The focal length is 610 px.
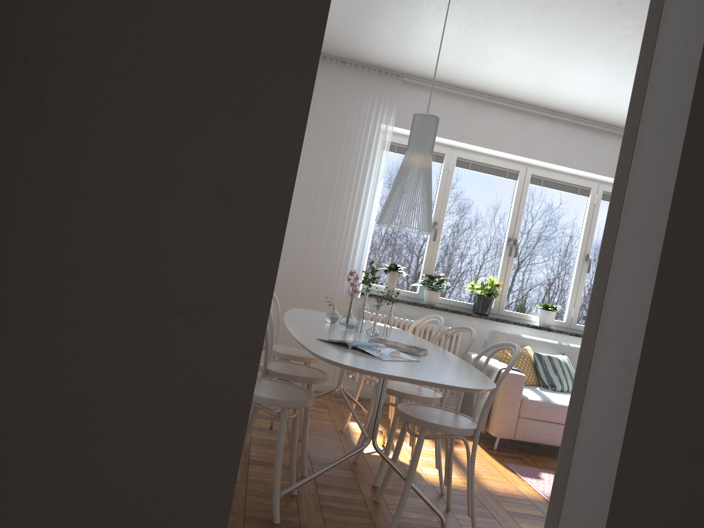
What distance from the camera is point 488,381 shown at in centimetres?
253

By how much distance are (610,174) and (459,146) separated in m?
1.46

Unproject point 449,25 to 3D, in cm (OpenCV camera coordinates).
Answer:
(67, -173, 422)

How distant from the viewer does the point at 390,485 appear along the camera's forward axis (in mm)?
3338

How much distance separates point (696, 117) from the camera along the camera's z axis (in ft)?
2.44

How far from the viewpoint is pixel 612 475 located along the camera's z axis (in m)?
0.75

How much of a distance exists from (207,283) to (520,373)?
4.19m

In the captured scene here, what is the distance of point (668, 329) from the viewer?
0.75 m

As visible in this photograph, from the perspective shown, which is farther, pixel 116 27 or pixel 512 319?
pixel 512 319

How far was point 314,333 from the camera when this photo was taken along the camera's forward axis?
3.01 metres

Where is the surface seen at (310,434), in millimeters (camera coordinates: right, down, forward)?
(-274, 1050, 4012)

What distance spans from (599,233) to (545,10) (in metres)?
2.90

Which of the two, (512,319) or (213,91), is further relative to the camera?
(512,319)

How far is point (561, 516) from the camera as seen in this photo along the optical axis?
851mm

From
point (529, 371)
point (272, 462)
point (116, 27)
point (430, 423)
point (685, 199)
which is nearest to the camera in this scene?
point (116, 27)

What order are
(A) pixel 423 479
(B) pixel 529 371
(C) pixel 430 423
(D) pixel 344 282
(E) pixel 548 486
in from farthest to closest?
1. (D) pixel 344 282
2. (B) pixel 529 371
3. (E) pixel 548 486
4. (A) pixel 423 479
5. (C) pixel 430 423

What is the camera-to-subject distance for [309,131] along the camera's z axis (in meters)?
5.30

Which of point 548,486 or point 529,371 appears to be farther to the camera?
point 529,371

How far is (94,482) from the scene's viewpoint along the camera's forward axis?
661mm

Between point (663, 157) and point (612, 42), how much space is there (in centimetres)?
373

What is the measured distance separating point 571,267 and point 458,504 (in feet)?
11.4

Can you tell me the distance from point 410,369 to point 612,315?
164 centimetres

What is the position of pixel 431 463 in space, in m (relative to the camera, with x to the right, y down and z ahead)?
(0.51, 1.21, 3.89)
